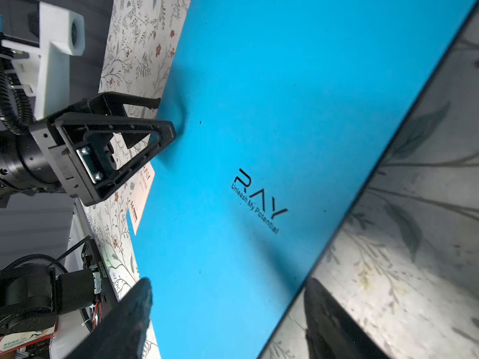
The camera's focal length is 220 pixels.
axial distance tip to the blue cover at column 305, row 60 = 6.4 cm.
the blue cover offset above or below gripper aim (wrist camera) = Up: 8.1 cm.
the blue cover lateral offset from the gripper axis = Right: 4.2 cm.
